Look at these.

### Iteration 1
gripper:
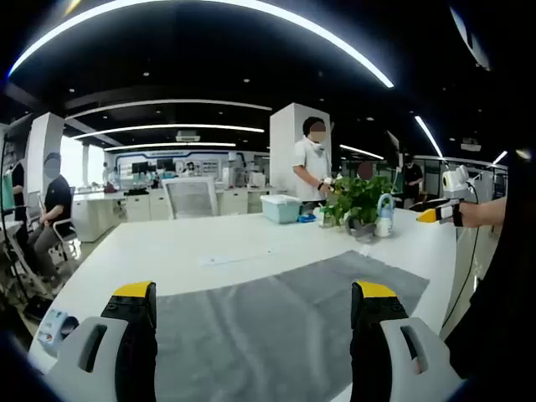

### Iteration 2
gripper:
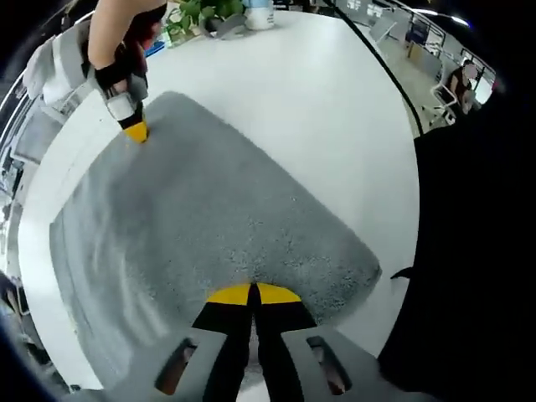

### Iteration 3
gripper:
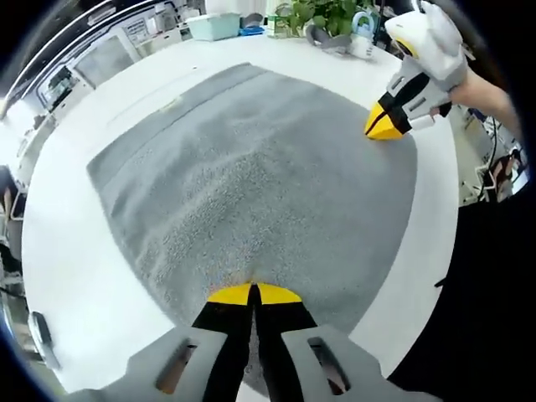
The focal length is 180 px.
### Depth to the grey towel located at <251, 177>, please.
About 155 millimeters

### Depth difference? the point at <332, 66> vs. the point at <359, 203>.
About 165 millimeters

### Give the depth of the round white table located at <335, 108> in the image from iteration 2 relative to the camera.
About 186 millimeters

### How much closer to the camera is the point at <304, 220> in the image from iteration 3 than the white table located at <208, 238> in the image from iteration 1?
585 millimeters

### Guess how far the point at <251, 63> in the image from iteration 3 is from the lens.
About 298 millimeters

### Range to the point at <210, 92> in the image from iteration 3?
About 229 millimeters

